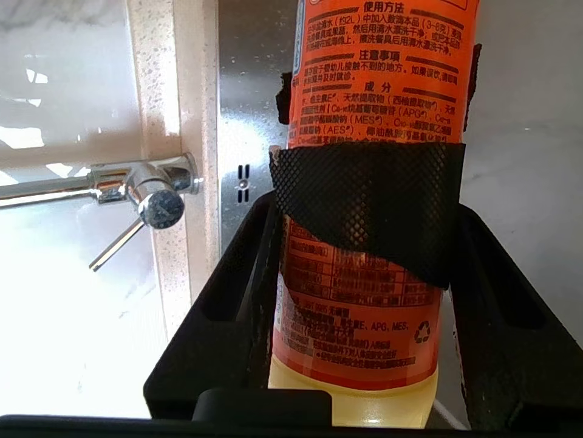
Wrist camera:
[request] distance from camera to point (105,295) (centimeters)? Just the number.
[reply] 57.4
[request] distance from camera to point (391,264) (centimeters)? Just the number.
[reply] 10.4
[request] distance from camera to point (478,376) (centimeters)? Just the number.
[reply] 8.9
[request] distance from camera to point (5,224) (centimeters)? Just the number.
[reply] 47.2
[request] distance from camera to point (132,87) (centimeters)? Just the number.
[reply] 46.5
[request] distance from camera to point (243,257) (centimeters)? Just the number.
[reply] 11.0
